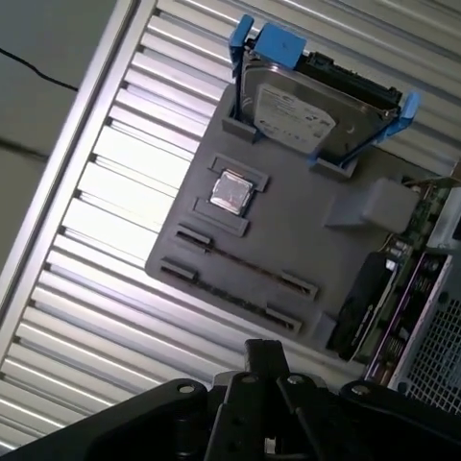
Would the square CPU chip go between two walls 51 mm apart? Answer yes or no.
yes
